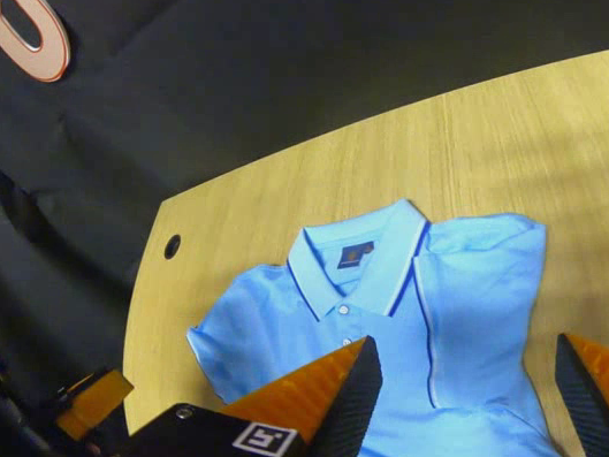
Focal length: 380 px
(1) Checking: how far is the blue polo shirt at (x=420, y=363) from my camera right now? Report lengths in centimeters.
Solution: Around 26.3 centimeters
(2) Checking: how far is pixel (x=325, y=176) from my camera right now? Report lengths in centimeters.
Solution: Around 45.5 centimeters
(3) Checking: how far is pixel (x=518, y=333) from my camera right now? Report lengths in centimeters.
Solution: Around 22.1 centimeters
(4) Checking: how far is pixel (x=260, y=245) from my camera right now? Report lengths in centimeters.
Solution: Around 47.3 centimeters
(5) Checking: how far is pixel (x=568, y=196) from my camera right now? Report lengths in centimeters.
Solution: Around 24.1 centimeters
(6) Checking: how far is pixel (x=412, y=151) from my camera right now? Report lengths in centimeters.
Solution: Around 38.0 centimeters
